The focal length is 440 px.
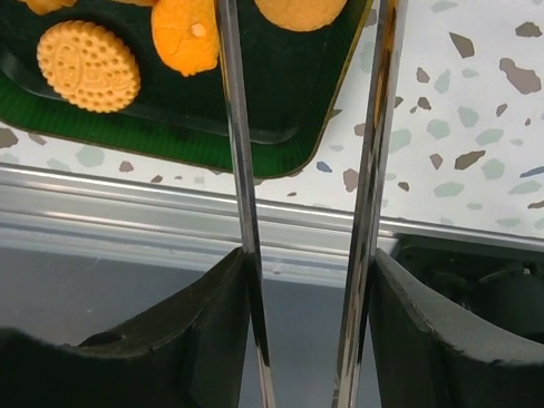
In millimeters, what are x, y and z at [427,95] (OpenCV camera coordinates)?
(85, -60, 233)

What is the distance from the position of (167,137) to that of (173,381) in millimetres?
207

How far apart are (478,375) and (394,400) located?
57mm

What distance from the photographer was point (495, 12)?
0.197m

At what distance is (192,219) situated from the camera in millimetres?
325

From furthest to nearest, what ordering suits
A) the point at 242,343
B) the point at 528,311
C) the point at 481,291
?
the point at 481,291, the point at 528,311, the point at 242,343

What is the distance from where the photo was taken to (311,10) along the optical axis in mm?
193

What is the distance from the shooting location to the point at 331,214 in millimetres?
311

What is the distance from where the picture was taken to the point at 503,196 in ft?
0.933

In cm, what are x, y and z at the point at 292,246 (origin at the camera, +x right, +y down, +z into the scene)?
(1.6, 3.3, 33.9)

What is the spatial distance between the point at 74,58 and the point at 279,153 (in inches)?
4.52

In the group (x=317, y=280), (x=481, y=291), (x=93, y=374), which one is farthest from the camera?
(x=317, y=280)

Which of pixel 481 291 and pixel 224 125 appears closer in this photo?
pixel 224 125

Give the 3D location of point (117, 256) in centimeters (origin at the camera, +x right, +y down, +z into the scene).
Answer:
(-12.3, 4.2, 36.3)

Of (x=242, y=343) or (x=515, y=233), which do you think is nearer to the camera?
(x=242, y=343)

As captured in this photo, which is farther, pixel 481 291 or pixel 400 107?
pixel 481 291

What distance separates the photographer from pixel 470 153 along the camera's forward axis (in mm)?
260

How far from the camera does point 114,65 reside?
220 millimetres

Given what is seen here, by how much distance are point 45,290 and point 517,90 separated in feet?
1.327

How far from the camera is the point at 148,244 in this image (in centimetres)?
34.8

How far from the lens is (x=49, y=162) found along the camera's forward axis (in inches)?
11.66

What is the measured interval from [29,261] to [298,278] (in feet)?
0.721

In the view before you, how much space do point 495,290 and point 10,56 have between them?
1.126ft
